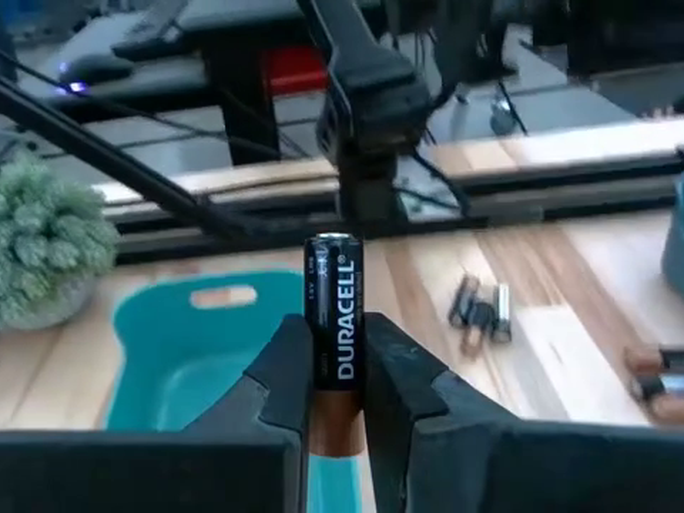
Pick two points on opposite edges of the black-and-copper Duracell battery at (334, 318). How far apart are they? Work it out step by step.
True span ≈ 4.5 cm
Endpoints: (331, 234), (339, 456)
Span in pixels = √((339 − 331)² + (456 − 234)²) = 222 px
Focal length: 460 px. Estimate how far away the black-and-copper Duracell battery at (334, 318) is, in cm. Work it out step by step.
Depth = focal length × true span / span in pixels = 460 × 4.5 / 222 = 9.3 cm
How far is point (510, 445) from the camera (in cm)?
4.0
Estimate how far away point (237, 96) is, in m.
0.760
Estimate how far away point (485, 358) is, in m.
0.336
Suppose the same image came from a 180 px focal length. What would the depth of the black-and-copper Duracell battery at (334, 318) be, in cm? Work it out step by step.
Depth = focal length × true span / span in pixels = 180 × 4.5 / 222 = 3.6 cm
